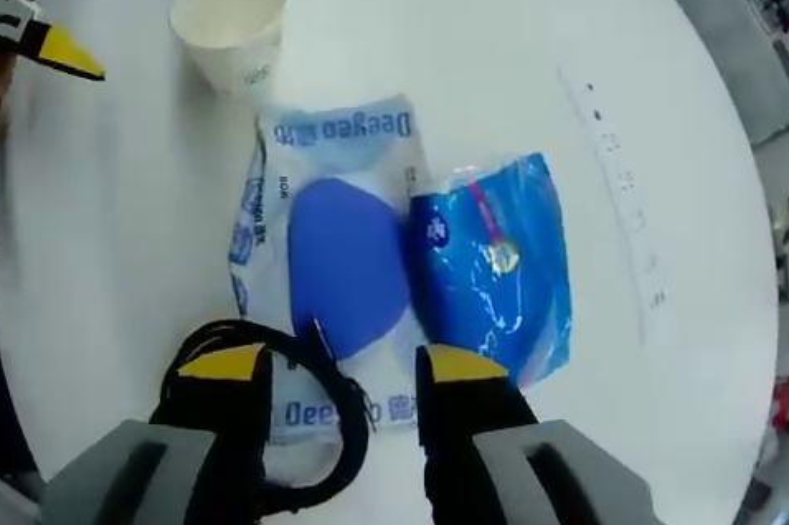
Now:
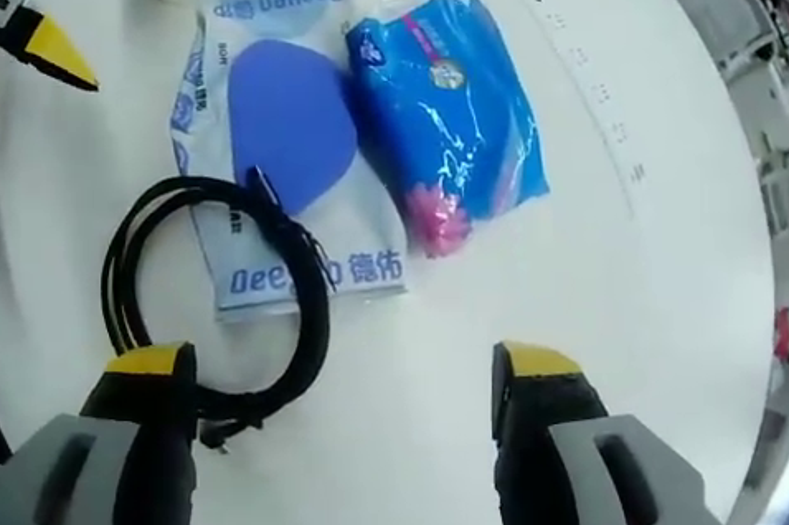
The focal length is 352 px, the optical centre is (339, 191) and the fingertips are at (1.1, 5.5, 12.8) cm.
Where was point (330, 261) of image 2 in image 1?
[373, 404]
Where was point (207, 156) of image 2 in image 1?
[265, 294]
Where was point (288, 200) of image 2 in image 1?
[340, 348]
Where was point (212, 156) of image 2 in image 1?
[270, 295]
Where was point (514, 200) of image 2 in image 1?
[539, 376]
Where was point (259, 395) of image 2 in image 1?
[302, 488]
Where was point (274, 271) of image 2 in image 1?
[324, 409]
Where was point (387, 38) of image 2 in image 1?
[452, 208]
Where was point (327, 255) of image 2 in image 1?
[371, 399]
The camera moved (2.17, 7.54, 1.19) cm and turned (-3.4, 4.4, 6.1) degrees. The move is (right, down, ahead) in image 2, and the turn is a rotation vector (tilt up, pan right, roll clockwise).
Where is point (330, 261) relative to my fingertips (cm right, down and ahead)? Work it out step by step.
Match in image 1: (373, 404)
Lens distortion: too large to triangulate
Estimated depth ~ 17.2 cm
Right of the camera = (x - centre x) * depth / focal length = (330 - 339) * 17.2 / 352 = -0.4 cm
Down from the camera = (y - centre y) * depth / focal length = (261 - 191) * 17.2 / 352 = 3.4 cm
Offset = (right, down, depth) - fingertips = (-0.4, 3.4, 17.2) - (1.1, 5.5, 12.8) = (-1.5, -2.1, 4.4) cm
Between the fingers? no
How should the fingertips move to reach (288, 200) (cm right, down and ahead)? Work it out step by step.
Match in image 1: (340, 348)
Lens distortion: too large to triangulate
Estimated depth ~ 18.5 cm
Right of the camera = (x - centre x) * depth / focal length = (288 - 339) * 18.5 / 352 = -2.7 cm
Down from the camera = (y - centre y) * depth / focal length = (200 - 191) * 18.5 / 352 = 0.5 cm
Offset = (right, down, depth) - fingertips = (-2.7, 0.5, 18.5) - (1.1, 5.5, 12.8) = (-3.8, -5.0, 5.7) cm
Between the fingers? no
